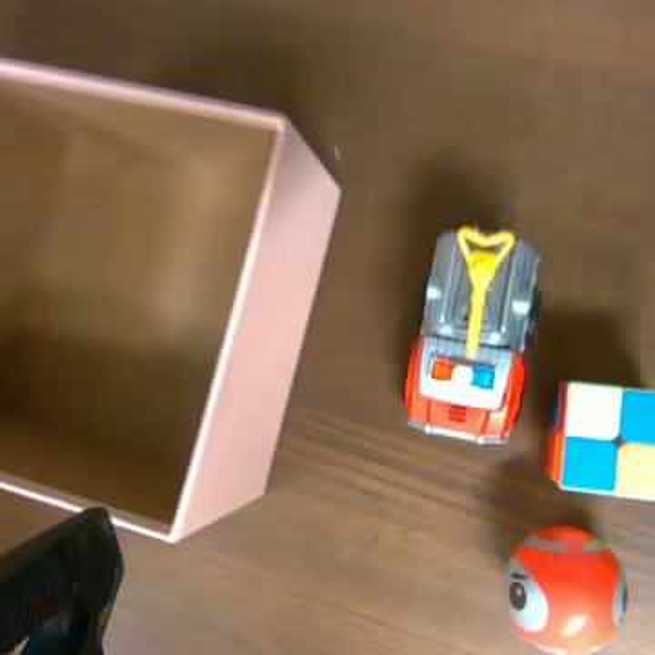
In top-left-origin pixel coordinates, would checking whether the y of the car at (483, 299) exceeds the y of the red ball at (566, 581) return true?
no
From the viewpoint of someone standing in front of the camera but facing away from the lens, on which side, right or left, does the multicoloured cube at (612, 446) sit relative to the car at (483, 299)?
right
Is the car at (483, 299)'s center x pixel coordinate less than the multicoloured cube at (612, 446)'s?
yes
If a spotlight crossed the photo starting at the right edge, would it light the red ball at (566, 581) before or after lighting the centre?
before
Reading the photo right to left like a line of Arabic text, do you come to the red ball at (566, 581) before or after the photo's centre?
before
